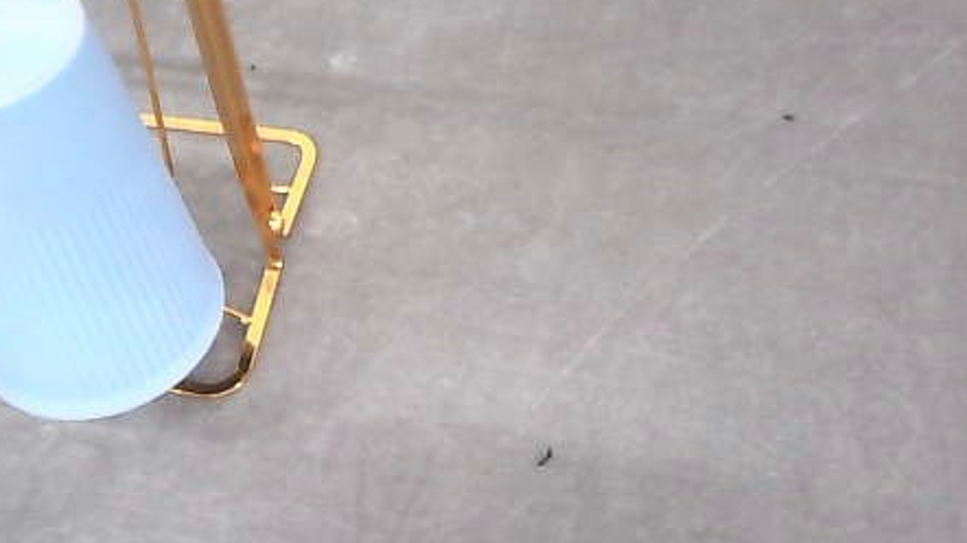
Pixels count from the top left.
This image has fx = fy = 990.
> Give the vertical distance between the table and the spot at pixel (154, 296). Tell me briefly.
It's 7.3 centimeters up.
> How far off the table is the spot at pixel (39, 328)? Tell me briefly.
Its height is 8.1 centimeters.
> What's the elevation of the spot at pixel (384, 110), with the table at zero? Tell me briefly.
Its height is 0.0 centimeters.
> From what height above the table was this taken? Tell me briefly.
The camera is at 29.9 centimeters.
